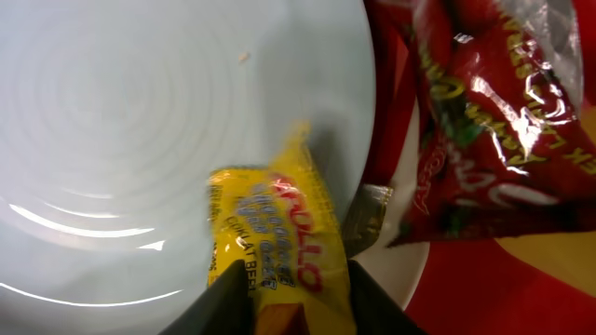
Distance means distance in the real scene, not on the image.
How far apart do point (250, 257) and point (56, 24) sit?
0.354ft

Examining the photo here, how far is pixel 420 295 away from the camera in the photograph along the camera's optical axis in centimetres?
12.3

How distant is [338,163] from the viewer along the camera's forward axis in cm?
11.4

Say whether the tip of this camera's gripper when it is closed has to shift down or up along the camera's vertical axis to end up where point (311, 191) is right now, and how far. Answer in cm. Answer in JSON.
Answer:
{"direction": "up", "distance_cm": 2.7}

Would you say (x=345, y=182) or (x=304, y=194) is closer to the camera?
(x=304, y=194)

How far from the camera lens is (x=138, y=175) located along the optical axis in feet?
0.358

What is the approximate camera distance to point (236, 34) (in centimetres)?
11.3

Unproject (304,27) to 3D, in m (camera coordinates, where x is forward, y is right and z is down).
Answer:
(0.116, 0.003, -0.054)

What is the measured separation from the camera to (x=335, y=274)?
7.3 cm

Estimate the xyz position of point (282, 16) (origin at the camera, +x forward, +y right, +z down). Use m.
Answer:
(0.115, -0.006, -0.058)

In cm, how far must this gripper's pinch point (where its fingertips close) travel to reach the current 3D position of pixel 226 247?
2.6

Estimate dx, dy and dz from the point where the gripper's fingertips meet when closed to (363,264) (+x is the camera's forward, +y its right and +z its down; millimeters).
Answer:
(16, 25, 2)

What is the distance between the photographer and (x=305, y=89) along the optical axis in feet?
0.381

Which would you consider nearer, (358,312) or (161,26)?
(358,312)

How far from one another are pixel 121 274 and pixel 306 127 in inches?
3.42

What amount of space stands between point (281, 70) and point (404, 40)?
0.051m

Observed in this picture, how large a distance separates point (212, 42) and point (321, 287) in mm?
93

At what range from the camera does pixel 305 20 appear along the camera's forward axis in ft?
0.378

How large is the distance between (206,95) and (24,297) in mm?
95

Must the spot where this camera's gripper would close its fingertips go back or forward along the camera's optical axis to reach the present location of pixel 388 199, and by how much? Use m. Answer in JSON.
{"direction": "forward", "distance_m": 0.021}

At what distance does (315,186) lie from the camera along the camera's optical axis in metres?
0.085

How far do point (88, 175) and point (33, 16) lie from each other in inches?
2.31

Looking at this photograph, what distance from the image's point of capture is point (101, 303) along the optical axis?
108mm

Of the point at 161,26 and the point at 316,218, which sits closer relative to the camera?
the point at 316,218

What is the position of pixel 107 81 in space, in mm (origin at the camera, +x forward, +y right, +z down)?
(108, -69, -31)
